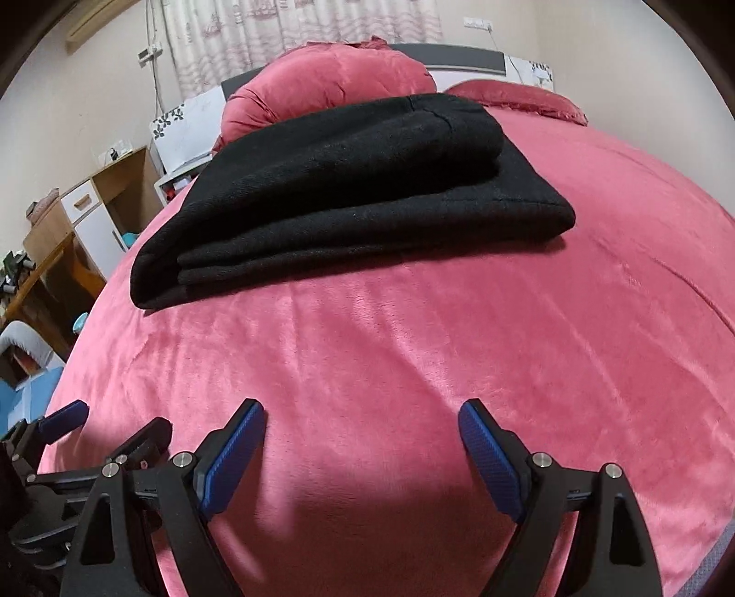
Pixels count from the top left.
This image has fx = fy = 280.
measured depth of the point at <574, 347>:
109 mm
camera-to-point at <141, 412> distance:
120 mm
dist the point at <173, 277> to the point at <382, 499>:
192 mm
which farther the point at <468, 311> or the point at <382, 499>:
the point at <468, 311>
